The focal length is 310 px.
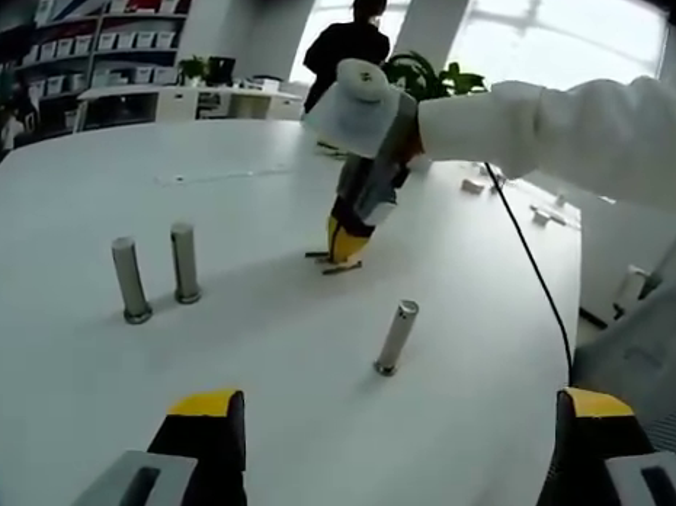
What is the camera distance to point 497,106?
20.3cm

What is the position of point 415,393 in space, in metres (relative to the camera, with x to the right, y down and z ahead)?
(0.054, 0.104, 0.206)

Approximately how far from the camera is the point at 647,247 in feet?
4.443

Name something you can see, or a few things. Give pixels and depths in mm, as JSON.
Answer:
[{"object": "person", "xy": [353, 44], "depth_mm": 1322}]

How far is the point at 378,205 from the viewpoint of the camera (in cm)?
27.1

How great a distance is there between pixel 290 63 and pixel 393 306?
4.534m

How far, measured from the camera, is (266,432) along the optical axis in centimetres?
16.0

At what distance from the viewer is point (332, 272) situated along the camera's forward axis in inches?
12.63

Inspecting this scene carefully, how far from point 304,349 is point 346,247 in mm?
123

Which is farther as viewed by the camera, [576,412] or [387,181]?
[387,181]

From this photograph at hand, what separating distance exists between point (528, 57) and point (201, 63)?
312.3cm

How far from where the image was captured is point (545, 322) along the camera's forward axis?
31.9 cm

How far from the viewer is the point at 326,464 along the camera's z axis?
14.9 cm

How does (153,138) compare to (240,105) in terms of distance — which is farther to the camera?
(240,105)

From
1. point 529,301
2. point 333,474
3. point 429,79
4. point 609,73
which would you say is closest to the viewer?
point 333,474

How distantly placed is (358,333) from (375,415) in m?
0.079

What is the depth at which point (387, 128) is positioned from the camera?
8.92 inches

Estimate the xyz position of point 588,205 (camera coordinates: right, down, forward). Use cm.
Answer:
(178.6, -36.9, 167.6)
